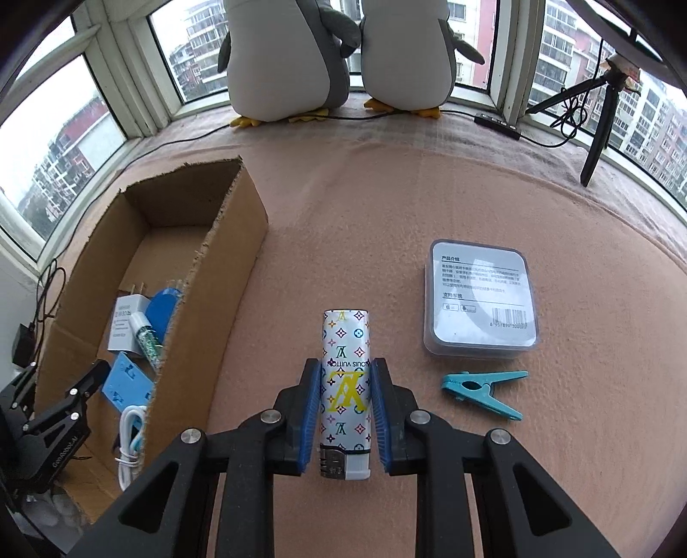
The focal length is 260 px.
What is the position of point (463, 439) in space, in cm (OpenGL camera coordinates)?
(3.7, -4.4, -6.8)

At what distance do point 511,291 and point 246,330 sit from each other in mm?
170

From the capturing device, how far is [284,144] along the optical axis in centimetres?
27.2

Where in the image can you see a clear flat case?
[480,298]

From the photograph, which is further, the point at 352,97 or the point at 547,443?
the point at 352,97

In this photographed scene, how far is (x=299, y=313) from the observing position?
0.17 meters

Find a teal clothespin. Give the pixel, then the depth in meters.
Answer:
(482,391), 0.125 meters

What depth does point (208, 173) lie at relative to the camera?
0.17 m

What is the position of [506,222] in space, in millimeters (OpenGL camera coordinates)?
(138, 64, -189)

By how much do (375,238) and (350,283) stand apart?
0.04 meters

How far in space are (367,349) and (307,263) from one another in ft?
0.30

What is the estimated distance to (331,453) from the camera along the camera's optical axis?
9.7 cm

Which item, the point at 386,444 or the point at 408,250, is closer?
the point at 386,444

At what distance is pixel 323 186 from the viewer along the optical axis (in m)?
0.22

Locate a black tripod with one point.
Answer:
(601, 120)

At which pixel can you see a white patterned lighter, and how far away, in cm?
(344,386), 10.7 cm

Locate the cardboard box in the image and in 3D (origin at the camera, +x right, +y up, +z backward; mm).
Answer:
[206, 295], at (-74, 1, -128)

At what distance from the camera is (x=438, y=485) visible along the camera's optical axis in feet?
0.16

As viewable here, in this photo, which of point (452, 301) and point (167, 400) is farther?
point (452, 301)

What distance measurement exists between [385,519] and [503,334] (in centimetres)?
12.3

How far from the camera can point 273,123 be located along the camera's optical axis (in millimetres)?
310

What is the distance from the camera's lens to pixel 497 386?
0.443 ft
